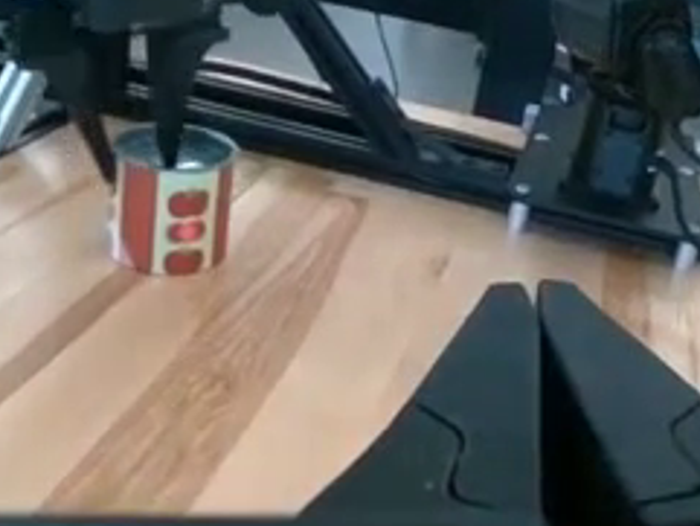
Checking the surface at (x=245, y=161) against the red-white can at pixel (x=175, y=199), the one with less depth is the red-white can at pixel (x=175, y=199).
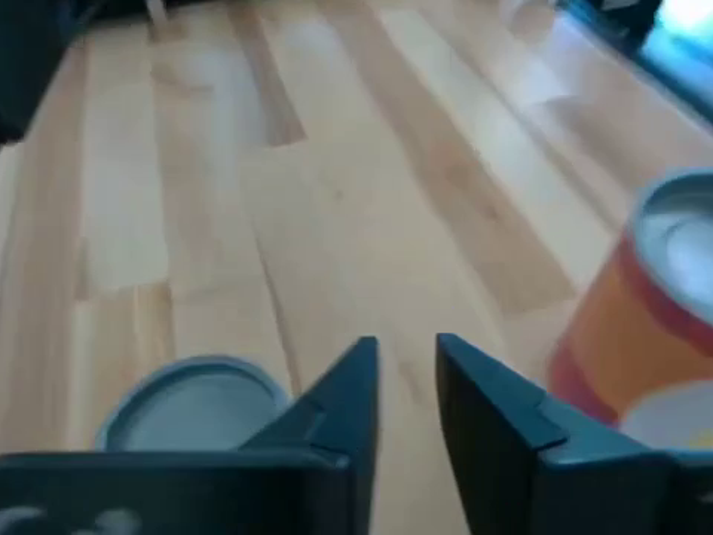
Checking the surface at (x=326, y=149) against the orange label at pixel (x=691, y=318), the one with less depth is the orange label at pixel (x=691, y=318).
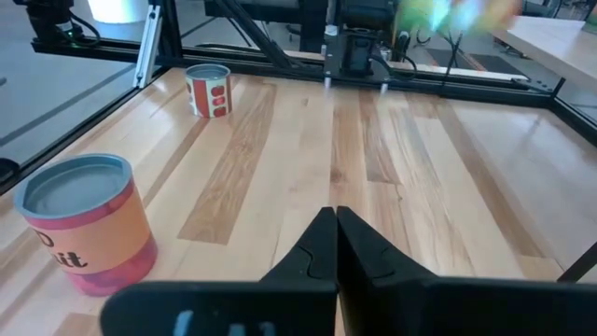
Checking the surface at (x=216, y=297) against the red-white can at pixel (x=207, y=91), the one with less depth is the surface at (x=216, y=297).
